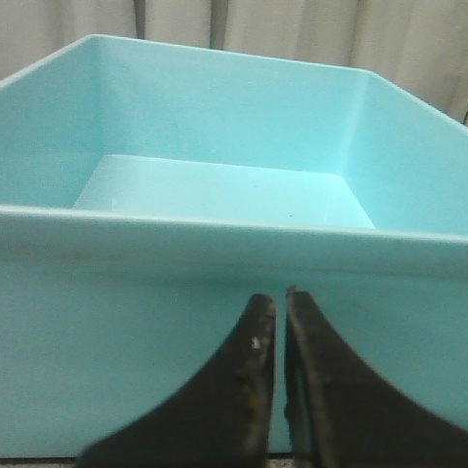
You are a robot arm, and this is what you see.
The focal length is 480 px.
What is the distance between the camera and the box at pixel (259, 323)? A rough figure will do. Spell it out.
four inches
